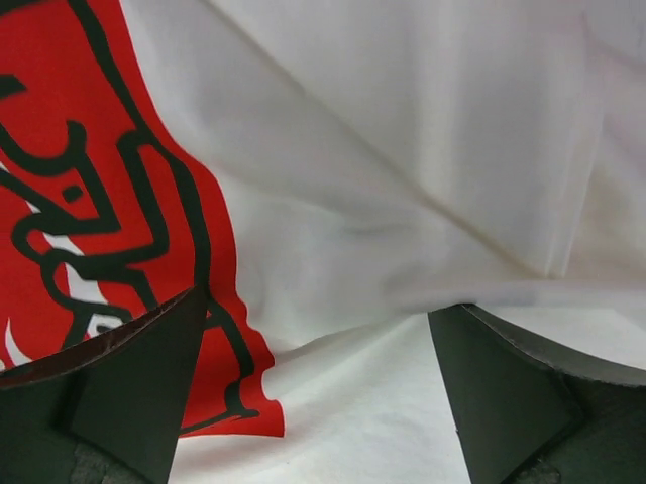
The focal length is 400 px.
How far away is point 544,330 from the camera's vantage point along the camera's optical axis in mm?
145

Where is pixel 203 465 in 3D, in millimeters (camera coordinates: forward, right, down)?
(190, -57, 108)

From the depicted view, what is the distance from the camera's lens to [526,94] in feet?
0.399

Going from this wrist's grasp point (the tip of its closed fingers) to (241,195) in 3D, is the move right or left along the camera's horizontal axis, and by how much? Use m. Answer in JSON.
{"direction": "left", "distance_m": 0.027}

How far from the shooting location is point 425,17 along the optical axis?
119 millimetres

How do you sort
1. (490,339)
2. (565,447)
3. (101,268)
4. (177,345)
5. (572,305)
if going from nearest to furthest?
(565,447) < (490,339) < (177,345) < (572,305) < (101,268)

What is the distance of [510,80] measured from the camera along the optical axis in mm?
121

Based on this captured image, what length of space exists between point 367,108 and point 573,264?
90 millimetres

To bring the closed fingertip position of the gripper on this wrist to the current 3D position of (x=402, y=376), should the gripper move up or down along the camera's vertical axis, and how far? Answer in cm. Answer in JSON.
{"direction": "down", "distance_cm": 3.5}

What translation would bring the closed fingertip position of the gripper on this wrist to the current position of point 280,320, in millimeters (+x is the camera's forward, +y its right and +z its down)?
(7, -14, 10)

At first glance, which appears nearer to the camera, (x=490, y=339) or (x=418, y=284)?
(x=490, y=339)

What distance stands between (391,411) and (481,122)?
12.2cm

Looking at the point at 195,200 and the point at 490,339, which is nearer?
the point at 490,339

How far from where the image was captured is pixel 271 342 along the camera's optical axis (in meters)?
0.161

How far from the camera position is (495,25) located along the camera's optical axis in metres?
0.117

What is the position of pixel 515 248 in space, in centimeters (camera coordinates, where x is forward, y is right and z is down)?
(13.8, 6.8, 0.2)

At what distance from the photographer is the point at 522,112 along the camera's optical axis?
0.405 ft

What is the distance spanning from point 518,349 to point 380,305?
0.064 metres

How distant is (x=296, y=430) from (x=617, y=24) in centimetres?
18.8

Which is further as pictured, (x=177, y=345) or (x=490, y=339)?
(x=177, y=345)

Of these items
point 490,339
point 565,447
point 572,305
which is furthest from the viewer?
point 572,305

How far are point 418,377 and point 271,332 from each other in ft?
0.209

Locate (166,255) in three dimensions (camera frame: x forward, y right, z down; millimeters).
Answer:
(155, -61, 5)

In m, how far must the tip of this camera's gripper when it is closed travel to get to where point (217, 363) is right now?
0.055

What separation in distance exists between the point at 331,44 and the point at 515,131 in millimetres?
65

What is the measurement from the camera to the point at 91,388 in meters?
0.075

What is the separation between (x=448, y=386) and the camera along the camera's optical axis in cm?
12.8
